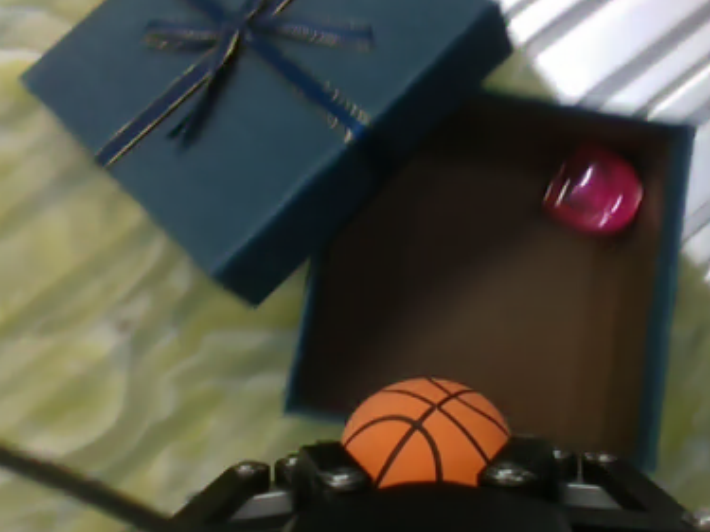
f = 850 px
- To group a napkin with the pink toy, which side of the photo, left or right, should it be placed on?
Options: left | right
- right
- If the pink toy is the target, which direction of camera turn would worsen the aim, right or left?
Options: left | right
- left
